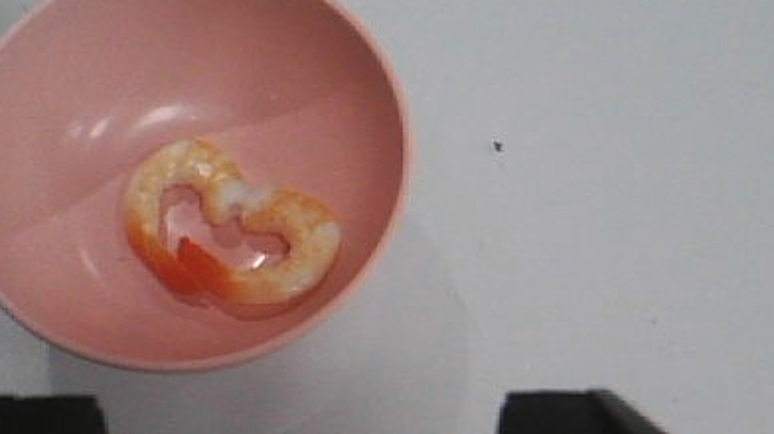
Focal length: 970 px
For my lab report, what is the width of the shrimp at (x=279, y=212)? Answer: approx. 3.9 cm
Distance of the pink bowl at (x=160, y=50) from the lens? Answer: approx. 32.6 cm
